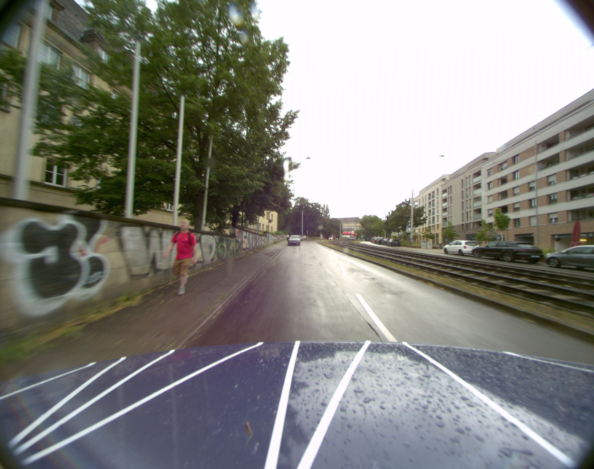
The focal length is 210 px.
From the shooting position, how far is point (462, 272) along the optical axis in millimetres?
9527

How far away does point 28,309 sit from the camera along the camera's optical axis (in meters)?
2.73

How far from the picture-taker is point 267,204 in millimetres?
15290

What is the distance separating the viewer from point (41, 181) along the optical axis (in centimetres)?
1367

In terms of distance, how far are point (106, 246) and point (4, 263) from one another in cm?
132

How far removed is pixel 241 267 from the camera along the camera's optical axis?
9.79m

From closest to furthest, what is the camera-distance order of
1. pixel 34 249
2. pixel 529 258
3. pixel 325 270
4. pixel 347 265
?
pixel 34 249 → pixel 325 270 → pixel 347 265 → pixel 529 258

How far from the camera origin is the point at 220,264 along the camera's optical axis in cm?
968

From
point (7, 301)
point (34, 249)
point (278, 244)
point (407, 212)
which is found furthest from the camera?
point (407, 212)

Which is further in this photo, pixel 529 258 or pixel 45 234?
pixel 529 258

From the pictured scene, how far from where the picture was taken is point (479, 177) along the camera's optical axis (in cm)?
4916

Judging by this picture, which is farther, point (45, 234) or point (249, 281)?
point (249, 281)

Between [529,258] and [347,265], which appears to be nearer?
[347,265]

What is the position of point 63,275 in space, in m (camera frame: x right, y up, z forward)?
(-3.55, -0.59, 3.16)

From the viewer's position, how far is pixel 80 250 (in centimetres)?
340

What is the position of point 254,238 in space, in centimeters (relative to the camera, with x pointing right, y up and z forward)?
(-355, -13, 1702)

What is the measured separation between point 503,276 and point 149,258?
1354cm

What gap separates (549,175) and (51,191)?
58.0m

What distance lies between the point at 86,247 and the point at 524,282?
1286 cm

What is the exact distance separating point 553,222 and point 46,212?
5762 centimetres

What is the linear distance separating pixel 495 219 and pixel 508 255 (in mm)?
7211

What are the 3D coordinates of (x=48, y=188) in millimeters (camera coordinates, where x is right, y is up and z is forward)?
(-16609, 3195, 13891)

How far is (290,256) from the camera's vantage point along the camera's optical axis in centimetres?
1633
